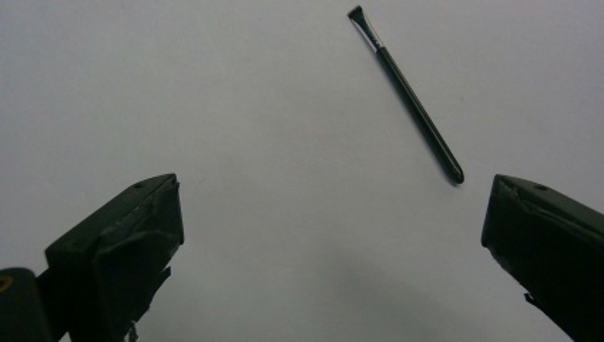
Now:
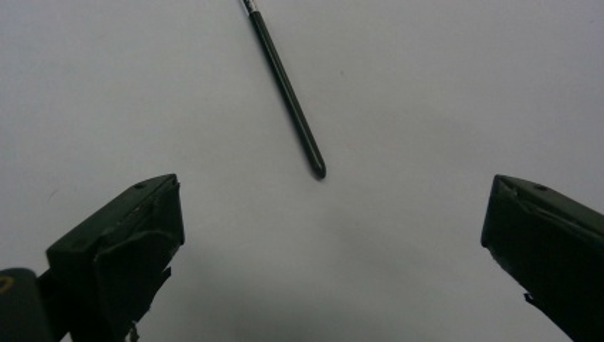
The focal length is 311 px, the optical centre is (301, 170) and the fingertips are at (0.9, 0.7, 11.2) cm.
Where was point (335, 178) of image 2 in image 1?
[471, 185]
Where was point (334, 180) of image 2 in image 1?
[469, 185]
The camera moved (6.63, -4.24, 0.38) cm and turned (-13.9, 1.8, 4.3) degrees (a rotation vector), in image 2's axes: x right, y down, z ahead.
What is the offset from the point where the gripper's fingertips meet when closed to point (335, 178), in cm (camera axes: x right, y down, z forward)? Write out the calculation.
Same point in image 1: (471, 185)
Lens distortion: small
Corrected for the turn = (471, 185) rotated by (13.9, -1.8, -4.3) degrees = (460, 97)
Parallax in x = 460 - 335 = 125 px
Pixels from centre = 460 - 301 = 159 px
Depth = (focal length * move right - pixels from centre * move ahead) / parallax = (311 * 6.63 - 159 * 0.38) / 125 = (2061.93 - 60.42) / 125 = 2001.51 / 125 = 16.0 cm
Right of the camera = (x - centre x) * depth / focal length = (335 - 301) * 16.0 / 311 = 1.7 cm
Down from the camera = (y - centre y) * depth / focal length = (178 - 170) * 16.0 / 311 = 0.4 cm
Offset = (right, down, depth) - fingertips = (1.7, 0.4, 16.0) - (0.9, 0.7, 11.2) = (0.8, -0.3, 4.8) cm
Between the fingers? no
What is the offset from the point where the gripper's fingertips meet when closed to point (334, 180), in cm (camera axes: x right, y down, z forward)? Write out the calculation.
Same point in image 1: (469, 185)
Lens distortion: small
Corrected for the turn = (469, 185) rotated by (13.9, -1.8, -4.3) degrees = (458, 97)
Parallax in x = 458 - 334 = 124 px
Pixels from centre = 458 - 301 = 157 px
Depth = (focal length * move right - pixels from centre * move ahead) / parallax = (311 * 6.63 - 157 * 0.38) / 124 = (2061.93 - 59.66) / 124 = 2002.27 / 124 = 16.1 cm
Right of the camera = (x - centre x) * depth / focal length = (334 - 301) * 16.1 / 311 = 1.7 cm
Down from the camera = (y - centre y) * depth / focal length = (180 - 170) * 16.1 / 311 = 0.5 cm
Offset = (right, down, depth) - fingertips = (1.7, 0.5, 16.1) - (0.9, 0.7, 11.2) = (0.8, -0.2, 4.9) cm
Between the fingers? no
